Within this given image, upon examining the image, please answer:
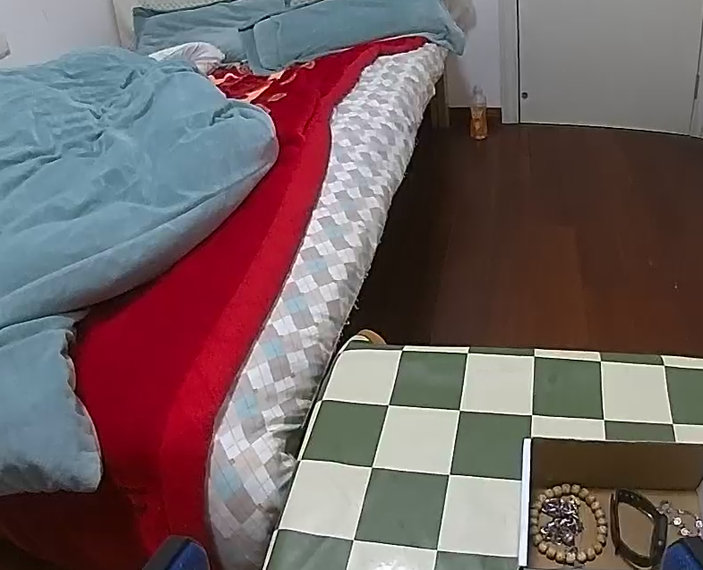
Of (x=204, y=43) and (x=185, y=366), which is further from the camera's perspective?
(x=204, y=43)

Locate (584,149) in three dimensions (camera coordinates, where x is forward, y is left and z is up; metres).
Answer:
(2.036, -0.911, 0.575)

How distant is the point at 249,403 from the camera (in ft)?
1.91

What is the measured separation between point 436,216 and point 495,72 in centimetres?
90.4

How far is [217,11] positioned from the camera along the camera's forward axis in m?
2.12

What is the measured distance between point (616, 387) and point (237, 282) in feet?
1.60

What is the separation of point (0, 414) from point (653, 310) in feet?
4.50

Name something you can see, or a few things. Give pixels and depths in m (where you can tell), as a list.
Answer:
- bed (141, 272): 0.724 m
- wooden bead bracelet (600, 523)

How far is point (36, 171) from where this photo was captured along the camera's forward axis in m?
0.83

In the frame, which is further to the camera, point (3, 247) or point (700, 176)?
point (700, 176)

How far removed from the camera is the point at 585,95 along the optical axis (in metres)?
2.15

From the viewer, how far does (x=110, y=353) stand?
2.066ft

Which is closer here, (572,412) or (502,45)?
(572,412)

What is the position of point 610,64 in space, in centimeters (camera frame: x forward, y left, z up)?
(202.1, -104.2, 98.3)

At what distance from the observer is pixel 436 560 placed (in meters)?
0.42

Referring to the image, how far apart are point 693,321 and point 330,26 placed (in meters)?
1.53

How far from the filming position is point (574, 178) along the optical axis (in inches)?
72.76

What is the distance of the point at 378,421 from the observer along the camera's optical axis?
1.821 ft
